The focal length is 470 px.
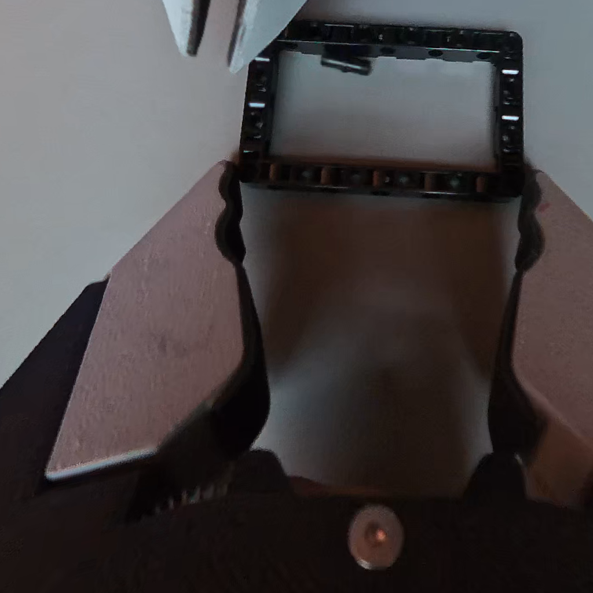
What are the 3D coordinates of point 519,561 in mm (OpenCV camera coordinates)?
(24, 27, 50)

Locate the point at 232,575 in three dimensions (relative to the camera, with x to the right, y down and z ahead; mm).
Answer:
(-5, 27, 55)

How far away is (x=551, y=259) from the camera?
86mm

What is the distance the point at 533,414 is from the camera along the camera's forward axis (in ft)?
0.217

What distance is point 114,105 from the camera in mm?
160

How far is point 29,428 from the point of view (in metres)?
0.076

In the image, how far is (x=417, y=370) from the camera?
14.2cm

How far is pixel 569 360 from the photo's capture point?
2.75 inches

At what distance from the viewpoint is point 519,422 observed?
0.230 feet

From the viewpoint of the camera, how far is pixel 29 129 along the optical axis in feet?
0.539

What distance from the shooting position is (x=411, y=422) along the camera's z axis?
0.467ft
